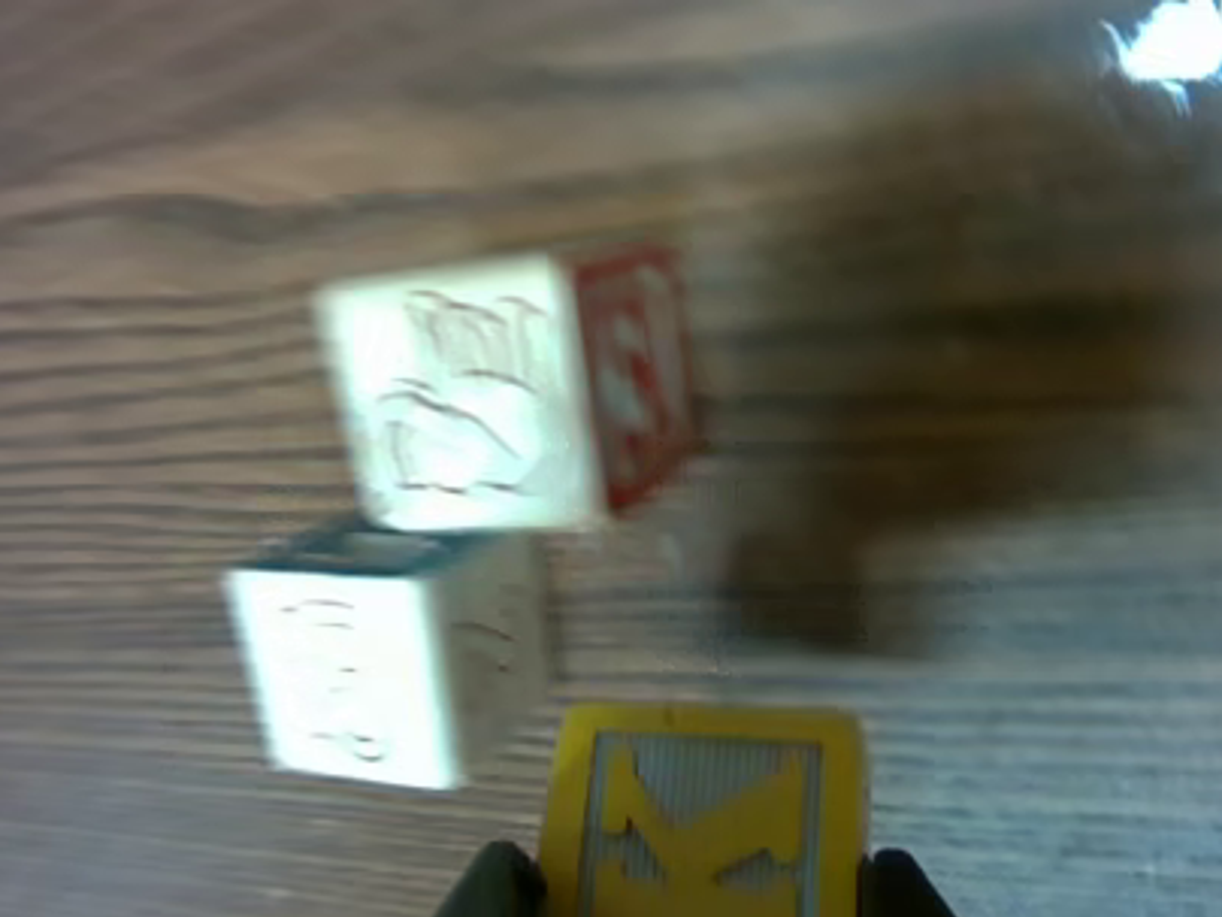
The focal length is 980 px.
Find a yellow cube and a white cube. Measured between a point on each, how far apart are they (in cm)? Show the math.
Yellow cube: at (703, 836), depth ≈ 9.2 cm
White cube: at (388, 618), depth ≈ 12.4 cm
Difference across the image ≈ 4.4 cm
Depth difference = 12.4 − 9.2 = 3.2 cm
Straight-line distance = √(difference across the image² + depth difference²) = √(4.4² + 3.2²) = 5.4 cm
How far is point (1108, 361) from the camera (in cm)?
11.6
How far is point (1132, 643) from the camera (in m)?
0.126
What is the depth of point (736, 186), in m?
0.123
